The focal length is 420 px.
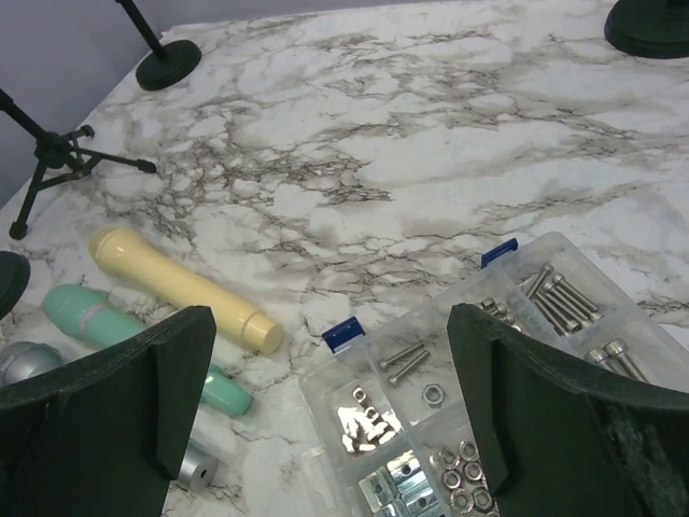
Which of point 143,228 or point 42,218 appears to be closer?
point 143,228

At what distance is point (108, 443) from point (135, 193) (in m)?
0.489

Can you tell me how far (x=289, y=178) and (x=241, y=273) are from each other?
116 millimetres

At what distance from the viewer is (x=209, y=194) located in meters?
0.466

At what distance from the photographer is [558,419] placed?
7.4 cm

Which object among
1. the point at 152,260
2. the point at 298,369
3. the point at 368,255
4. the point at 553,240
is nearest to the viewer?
the point at 553,240

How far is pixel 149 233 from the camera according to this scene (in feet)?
1.509

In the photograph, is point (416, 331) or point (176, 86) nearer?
point (416, 331)

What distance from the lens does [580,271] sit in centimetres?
29.1

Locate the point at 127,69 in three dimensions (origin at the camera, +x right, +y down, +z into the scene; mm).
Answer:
(-395, -344, 751)

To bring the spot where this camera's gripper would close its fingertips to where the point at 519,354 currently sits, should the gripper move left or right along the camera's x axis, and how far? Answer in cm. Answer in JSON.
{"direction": "right", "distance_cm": 4.4}

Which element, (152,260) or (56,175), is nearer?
(152,260)

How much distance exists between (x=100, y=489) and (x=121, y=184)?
0.525 metres

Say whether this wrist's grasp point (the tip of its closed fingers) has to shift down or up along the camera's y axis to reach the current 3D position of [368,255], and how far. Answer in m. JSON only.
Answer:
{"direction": "up", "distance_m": 0.024}

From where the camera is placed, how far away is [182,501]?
291mm

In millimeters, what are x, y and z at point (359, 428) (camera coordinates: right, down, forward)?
(8, 111, 279)

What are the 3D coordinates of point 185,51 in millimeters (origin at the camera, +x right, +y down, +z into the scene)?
(-251, -326, 651)

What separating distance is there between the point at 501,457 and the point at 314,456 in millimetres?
207

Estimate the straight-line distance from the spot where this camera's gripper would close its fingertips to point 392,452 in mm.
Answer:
153

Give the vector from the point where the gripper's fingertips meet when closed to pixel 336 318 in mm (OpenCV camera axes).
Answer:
(-3, 26, 186)

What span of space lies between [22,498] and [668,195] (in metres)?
0.388

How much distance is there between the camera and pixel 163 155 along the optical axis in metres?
0.536

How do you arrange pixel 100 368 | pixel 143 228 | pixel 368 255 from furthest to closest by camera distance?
pixel 143 228
pixel 368 255
pixel 100 368

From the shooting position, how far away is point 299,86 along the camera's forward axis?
53.2 cm

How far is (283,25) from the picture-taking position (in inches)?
25.13

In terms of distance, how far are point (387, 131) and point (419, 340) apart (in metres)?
0.233

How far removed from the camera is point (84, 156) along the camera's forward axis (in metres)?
0.576
